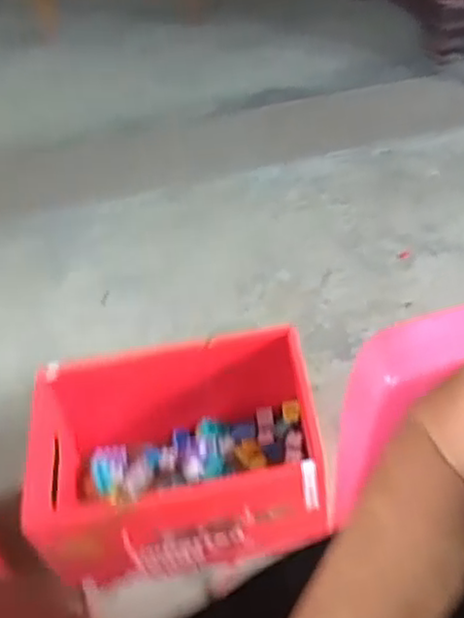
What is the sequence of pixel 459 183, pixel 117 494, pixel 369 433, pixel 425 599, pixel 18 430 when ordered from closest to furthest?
pixel 425 599 < pixel 369 433 < pixel 117 494 < pixel 18 430 < pixel 459 183

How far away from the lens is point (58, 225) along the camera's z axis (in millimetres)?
1495

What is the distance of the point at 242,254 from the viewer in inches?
56.89

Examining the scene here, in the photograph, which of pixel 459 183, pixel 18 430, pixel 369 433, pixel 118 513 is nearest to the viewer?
pixel 369 433

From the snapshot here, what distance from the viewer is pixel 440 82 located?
1.866 metres

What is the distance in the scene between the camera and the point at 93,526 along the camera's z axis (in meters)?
0.875

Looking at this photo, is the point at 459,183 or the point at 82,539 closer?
the point at 82,539

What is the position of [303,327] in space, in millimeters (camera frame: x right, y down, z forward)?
(136, 33, 1294)

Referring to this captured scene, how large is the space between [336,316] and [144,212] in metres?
0.510

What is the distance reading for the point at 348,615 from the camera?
0.322 m

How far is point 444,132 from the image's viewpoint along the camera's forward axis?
1.677 metres

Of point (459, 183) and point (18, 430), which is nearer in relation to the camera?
point (18, 430)

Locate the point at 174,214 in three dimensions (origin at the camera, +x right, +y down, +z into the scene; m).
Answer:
(-0.121, -0.207, 1.536)

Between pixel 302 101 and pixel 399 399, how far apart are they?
1.530 meters

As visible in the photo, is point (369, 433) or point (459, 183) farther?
point (459, 183)

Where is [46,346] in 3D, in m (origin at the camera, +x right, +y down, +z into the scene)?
(-0.337, 0.067, 1.344)

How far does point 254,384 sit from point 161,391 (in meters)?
0.141

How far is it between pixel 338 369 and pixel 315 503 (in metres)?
0.319

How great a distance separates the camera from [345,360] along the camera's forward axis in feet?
3.915

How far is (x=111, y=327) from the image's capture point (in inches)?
53.50

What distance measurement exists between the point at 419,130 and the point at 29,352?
1072 millimetres

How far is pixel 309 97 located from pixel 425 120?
0.329m

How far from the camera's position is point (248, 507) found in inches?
35.51
